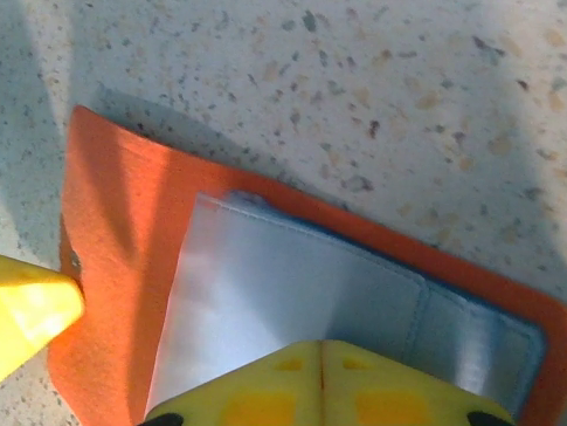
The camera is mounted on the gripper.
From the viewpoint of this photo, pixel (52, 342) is 171 mm away.
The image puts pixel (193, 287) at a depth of 122 mm.
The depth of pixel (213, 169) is 118 mm.
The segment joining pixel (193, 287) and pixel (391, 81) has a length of 72 mm.
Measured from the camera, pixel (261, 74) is 110 mm away.
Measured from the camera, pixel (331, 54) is 98 mm away.
